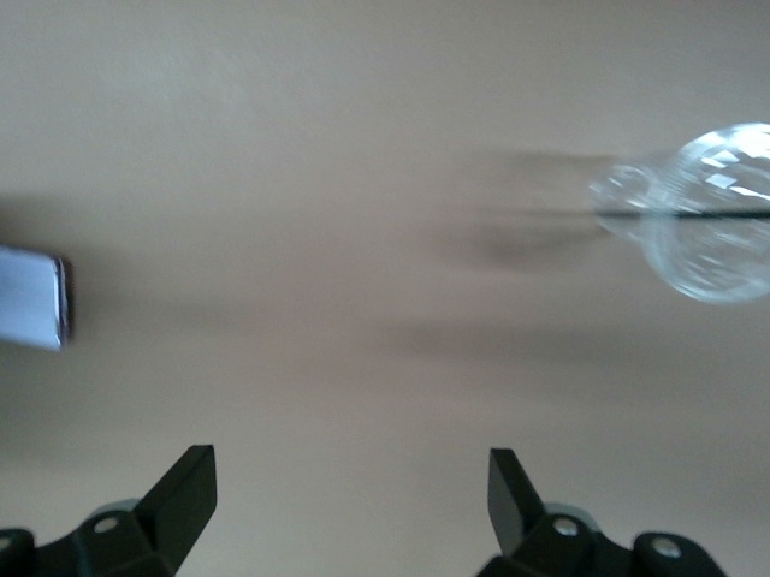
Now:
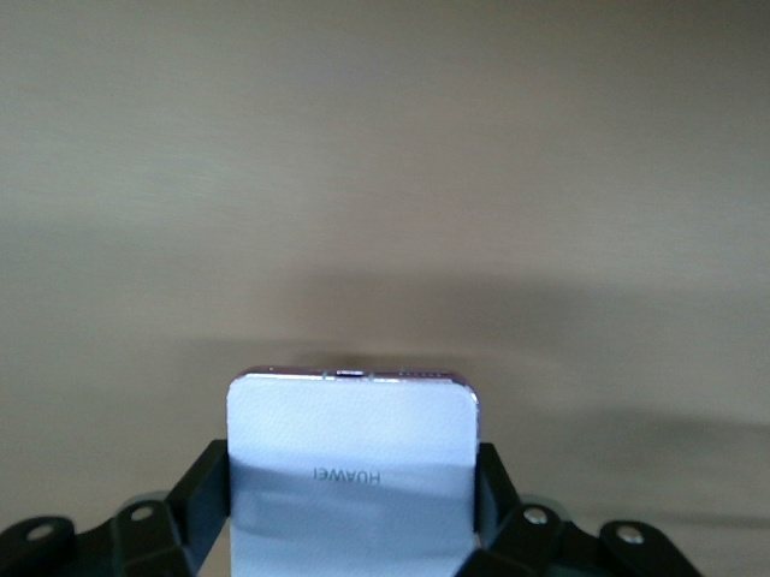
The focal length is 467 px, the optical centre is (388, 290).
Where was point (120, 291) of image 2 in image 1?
[222, 93]
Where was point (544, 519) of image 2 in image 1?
on the gripper
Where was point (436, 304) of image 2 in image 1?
[384, 90]
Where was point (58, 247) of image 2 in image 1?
[189, 70]
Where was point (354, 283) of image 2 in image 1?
[341, 80]
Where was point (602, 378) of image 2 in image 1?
[477, 128]
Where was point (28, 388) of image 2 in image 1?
[182, 148]
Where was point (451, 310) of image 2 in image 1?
[393, 93]
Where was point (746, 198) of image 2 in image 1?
[556, 17]
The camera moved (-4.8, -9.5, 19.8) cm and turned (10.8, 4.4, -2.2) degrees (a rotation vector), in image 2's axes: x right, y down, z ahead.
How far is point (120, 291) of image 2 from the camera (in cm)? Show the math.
Same point in image 1: (222, 93)
Lens distortion: small
Without the rotation = (222, 93) rotated by (-10.8, -4.4, 2.2) degrees = (198, 179)
Disparity in y = 179 - 291 = -112 px
Pixels from centre = 179 - 290 = -111 px
Depth = (focal length * move down - pixels from centre * move ahead) / disparity = (467 * (-9.5) - (-111) * 19.8) / (-112) = (-4436.5 - (-2197.8)) / (-112) = -2238.7 / (-112) = 20.0 cm
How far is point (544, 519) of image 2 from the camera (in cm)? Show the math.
Same point in image 1: it moves with the camera, so can't triangulate
Depth by eye ~ 10.6 cm
